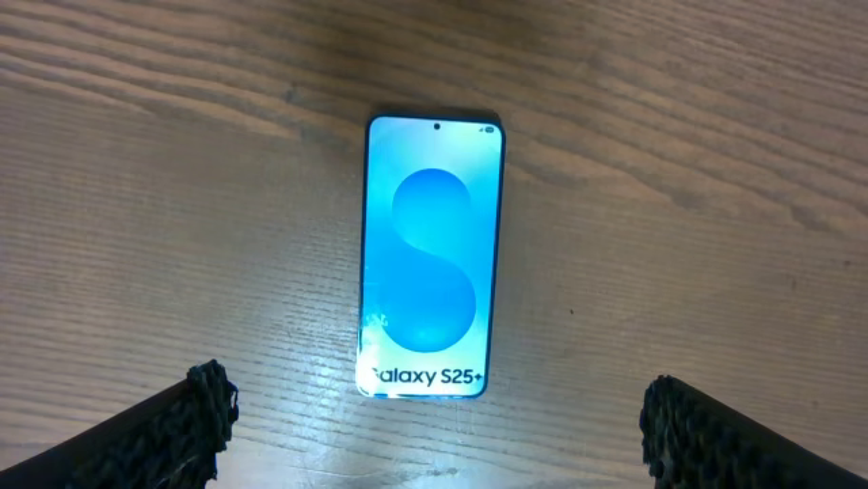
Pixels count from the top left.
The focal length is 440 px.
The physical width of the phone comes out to 2.9 inches.
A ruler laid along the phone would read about 6.2 inches.
